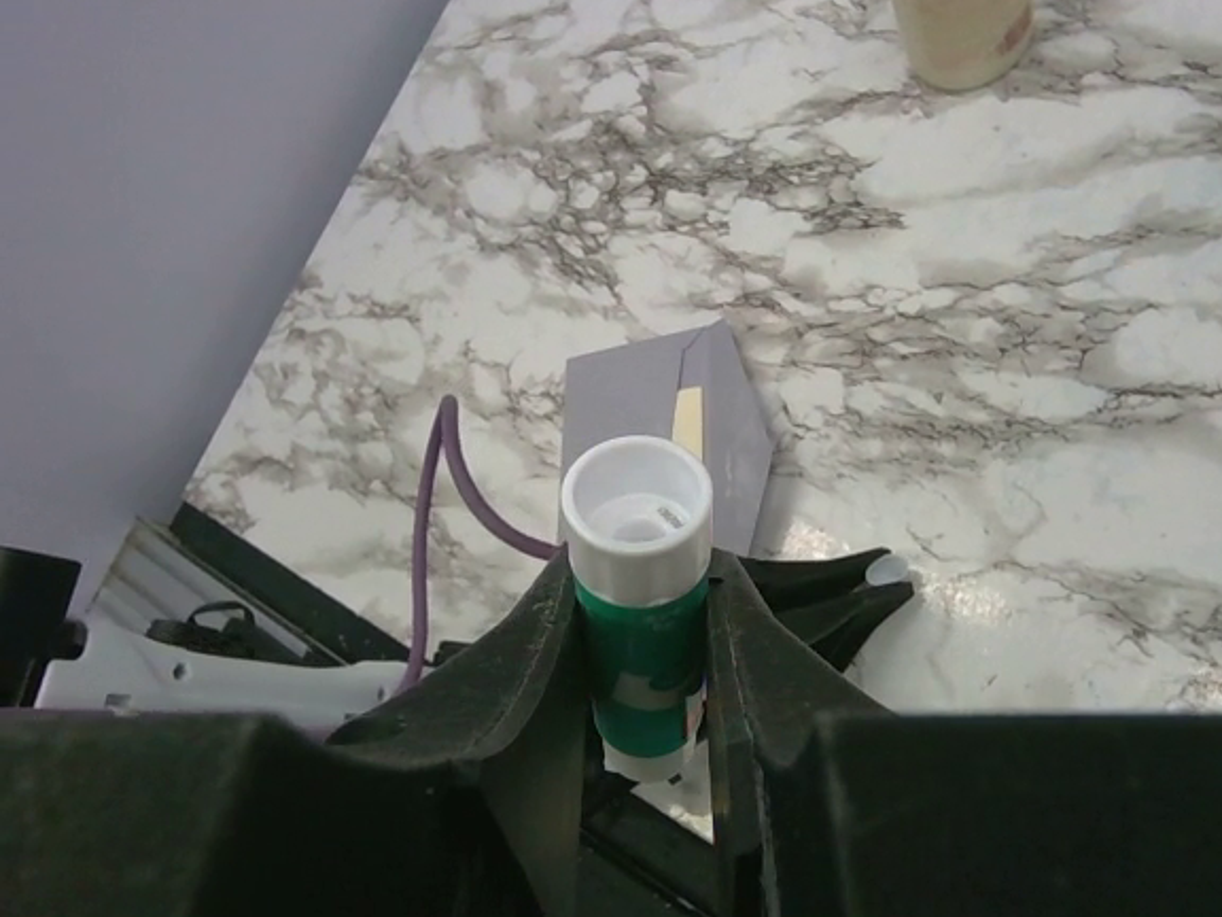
Estimate the green-and-white glue stick at (639,493)'s real width, not how big it looks in the image.

17 mm

Give me the depth of the green-and-white glue stick at (639,493).

111 mm

